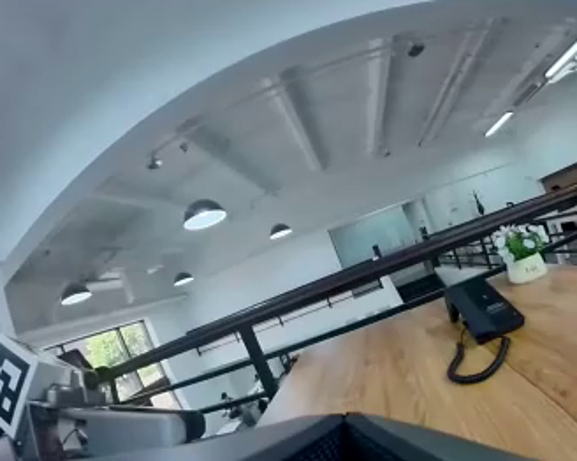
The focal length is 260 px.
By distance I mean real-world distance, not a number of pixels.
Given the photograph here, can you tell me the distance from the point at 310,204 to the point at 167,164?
3.268 metres

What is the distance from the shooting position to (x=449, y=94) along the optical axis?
4.264 metres

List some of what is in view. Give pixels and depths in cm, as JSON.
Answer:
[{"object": "telephone", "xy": [486, 308], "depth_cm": 48.0}]

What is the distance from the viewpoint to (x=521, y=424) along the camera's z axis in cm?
18.7

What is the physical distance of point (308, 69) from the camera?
324.1cm

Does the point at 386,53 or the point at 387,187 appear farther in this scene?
the point at 387,187

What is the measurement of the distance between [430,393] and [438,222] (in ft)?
20.904

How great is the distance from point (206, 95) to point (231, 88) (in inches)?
5.56

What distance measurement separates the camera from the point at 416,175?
5.954 meters

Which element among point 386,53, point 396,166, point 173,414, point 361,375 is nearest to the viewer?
point 173,414

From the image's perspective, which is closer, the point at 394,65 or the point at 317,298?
the point at 317,298

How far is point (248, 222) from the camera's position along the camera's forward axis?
654.0cm

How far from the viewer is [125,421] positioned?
148mm

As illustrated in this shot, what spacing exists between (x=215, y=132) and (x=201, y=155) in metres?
0.444

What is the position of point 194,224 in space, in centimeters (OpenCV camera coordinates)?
(-117.9, -9.5, 339.2)

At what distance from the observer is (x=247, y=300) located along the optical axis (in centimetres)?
626.4

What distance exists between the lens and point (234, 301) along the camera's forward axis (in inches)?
249.00

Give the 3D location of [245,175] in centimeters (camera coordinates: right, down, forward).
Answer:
(-85.9, -110.1, 543.8)
